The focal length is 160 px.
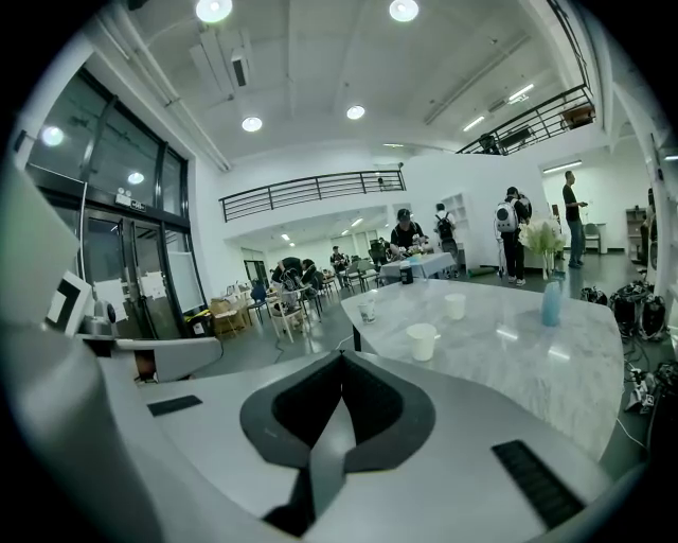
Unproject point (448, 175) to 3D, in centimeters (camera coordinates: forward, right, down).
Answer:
(329.3, 271.5, -253.1)

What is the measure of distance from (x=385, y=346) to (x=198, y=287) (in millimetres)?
4402

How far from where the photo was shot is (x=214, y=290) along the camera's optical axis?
3.271 meters

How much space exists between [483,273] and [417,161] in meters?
3.760

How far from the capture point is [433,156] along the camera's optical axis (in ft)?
11.506

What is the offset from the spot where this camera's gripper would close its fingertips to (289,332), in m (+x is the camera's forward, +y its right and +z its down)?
(1.999, -0.737, 0.766)

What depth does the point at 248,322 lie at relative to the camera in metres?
3.191

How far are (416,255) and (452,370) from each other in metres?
1.940

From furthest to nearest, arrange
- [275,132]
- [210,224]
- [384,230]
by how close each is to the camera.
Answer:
[384,230] > [275,132] > [210,224]

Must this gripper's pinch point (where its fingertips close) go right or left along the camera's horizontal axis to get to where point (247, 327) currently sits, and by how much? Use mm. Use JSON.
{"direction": "left", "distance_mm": 2092}

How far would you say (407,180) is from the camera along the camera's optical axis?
4.820m

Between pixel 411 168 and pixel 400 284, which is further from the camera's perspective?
pixel 411 168

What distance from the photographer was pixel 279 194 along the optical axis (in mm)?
4455

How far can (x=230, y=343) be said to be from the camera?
7.921 feet

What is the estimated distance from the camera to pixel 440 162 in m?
3.394

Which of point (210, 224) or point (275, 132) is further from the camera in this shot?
point (275, 132)

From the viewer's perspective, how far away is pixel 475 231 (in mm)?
3053

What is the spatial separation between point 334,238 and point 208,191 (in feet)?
15.982

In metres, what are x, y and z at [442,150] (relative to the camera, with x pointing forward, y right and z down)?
(5.626, 4.616, -5.763)

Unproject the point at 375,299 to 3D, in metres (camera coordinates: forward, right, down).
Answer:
(0.920, 0.191, 0.151)

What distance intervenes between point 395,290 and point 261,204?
16.189 feet

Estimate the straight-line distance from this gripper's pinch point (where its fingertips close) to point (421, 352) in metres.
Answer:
0.342

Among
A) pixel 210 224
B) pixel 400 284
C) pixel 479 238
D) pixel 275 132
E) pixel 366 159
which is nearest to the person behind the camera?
pixel 400 284

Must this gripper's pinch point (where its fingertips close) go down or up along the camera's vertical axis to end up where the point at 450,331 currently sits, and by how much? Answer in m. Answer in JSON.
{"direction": "down", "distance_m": 0.125}

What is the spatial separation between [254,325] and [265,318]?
1.156 feet

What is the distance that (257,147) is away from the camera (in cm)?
407.2

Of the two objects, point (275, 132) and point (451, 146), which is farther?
point (451, 146)
